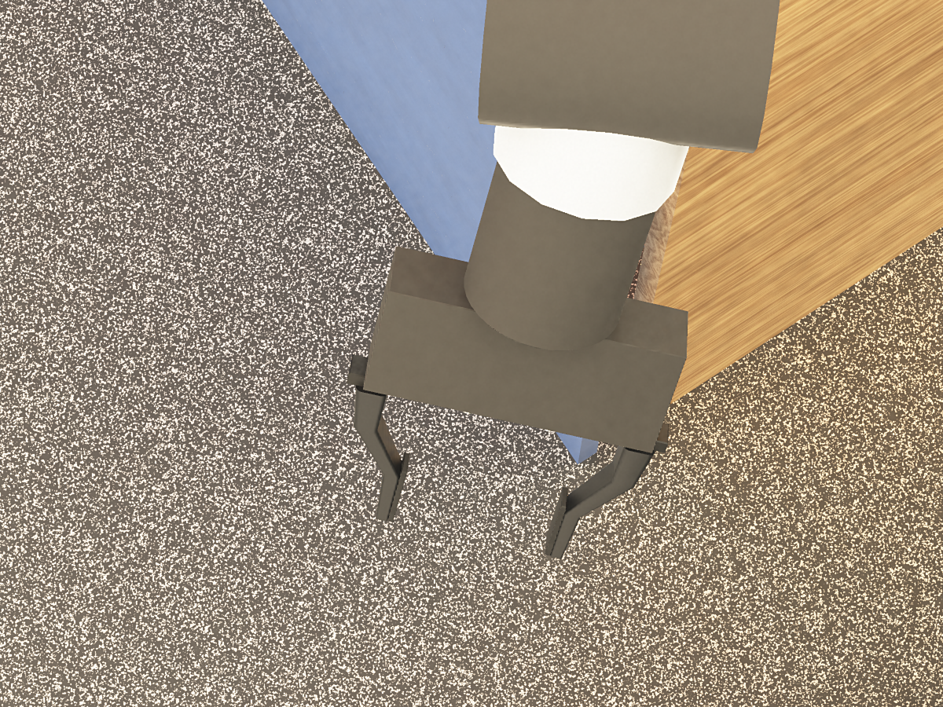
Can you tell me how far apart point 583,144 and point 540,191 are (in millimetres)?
29

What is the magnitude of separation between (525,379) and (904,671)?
1.334 metres

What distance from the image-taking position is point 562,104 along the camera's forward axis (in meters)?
0.981

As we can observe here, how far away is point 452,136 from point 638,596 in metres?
0.546

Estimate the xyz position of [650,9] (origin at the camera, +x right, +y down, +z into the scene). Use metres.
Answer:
(0.062, -0.120, 0.959)

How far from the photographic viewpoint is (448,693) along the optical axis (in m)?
2.363

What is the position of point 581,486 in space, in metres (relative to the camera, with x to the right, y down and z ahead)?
(0.047, 0.057, 1.167)

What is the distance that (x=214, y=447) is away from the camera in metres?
2.414

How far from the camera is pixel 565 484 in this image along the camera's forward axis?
240.4 cm

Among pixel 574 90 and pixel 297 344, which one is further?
pixel 297 344

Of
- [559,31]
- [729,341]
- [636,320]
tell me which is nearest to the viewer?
[559,31]

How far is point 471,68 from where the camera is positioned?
1.794 meters

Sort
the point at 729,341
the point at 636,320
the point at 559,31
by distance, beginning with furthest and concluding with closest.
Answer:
1. the point at 729,341
2. the point at 636,320
3. the point at 559,31

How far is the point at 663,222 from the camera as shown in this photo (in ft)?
5.829

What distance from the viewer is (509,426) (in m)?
2.417

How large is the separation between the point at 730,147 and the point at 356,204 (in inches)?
58.23

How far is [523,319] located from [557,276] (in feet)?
0.087

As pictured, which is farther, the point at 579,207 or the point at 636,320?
the point at 636,320

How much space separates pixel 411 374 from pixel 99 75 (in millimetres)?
1444

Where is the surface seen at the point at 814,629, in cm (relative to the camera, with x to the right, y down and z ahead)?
(29.6, 23.9, 237.4)

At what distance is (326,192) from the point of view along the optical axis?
8.094 feet

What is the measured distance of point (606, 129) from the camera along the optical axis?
3.255 feet

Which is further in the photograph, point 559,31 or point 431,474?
point 431,474
